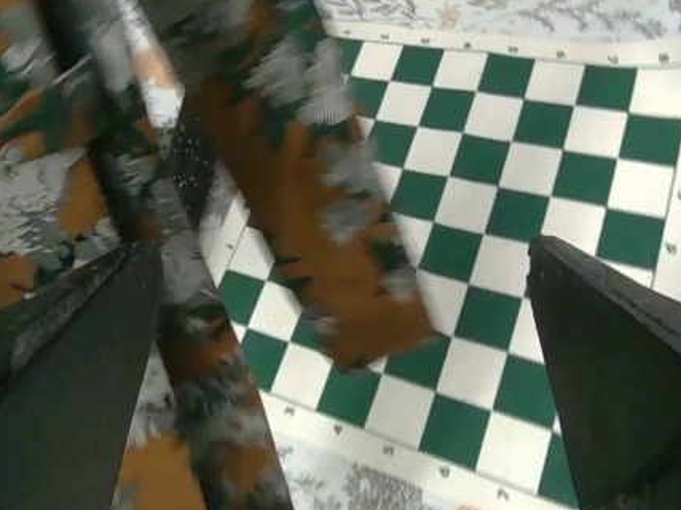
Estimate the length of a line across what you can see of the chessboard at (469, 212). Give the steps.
Real span ≈ 32.9 cm
Endpoints: (375, 467), (533, 40)
Apparent span = √((533 - 375)² + (467 - 40)²) = 455 px
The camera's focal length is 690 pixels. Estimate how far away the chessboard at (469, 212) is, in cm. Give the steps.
Distance from the camera = focal length × real span / apparent span = 690 × 32.9 / 455 = 49.9 cm
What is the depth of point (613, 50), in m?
0.509
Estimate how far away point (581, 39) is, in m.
0.524
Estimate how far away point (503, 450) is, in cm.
41.2
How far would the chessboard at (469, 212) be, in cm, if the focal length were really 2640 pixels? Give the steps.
Distance from the camera = focal length × real span / apparent span = 2640 × 32.9 / 455 = 190.9 cm
